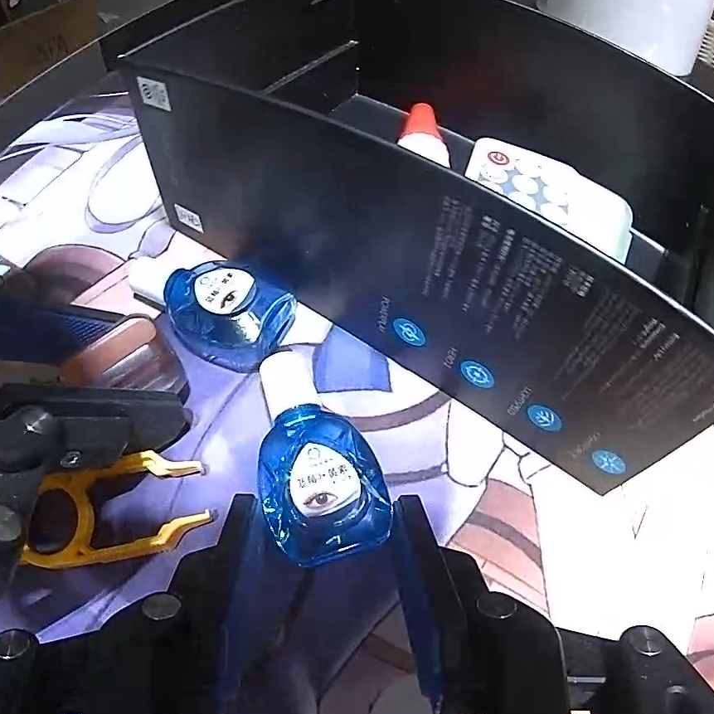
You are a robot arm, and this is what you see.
Input: How far off is the yellow clip at (74, 554) from whoever took this picture?
(a) 6 centimeters
(b) 26 centimeters
(c) 12 centimeters
Output: c
Input: Does the small blue bottle at (323, 490) measure wider than 4 centimeters across?
(a) Yes
(b) No
Output: b
Input: Range to the small blue bottle at (323, 490)?
(a) 12 centimeters
(b) 25 centimeters
Output: a
Input: So how far is the yellow clip at (74, 554) from the small blue bottle at (323, 490)?
(a) 10 centimeters
(b) 14 centimeters
(c) 7 centimeters
Output: c
